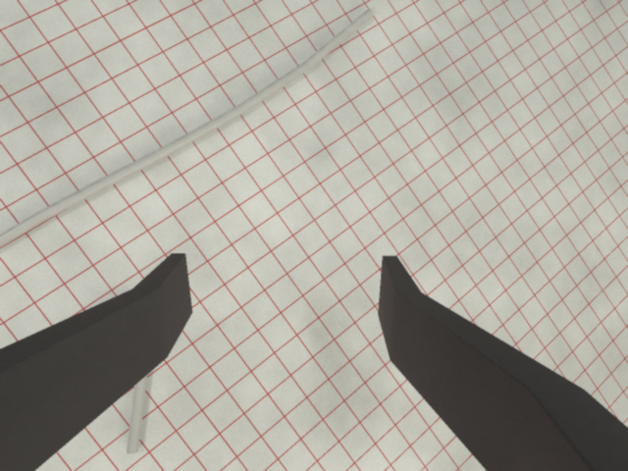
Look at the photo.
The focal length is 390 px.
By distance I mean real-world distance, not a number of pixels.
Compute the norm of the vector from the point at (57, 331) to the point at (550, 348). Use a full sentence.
In the real scene, the point at (57, 331) and the point at (550, 348) are separated by 26.2 cm, point to point.

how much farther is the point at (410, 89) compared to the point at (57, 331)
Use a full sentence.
Compared with the point at (57, 331), the point at (410, 89) is farther from the lens by 15.5 cm.

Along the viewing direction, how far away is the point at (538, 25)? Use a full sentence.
In camera coordinates, the point at (538, 25) has a depth of 26.1 cm.

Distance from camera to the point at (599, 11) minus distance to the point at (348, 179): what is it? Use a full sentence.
Measured from the camera, the point at (599, 11) sits behind the point at (348, 179) by 5.4 cm.

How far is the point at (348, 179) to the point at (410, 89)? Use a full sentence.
The real-world distance between the point at (348, 179) and the point at (410, 89) is approximately 7.0 cm.

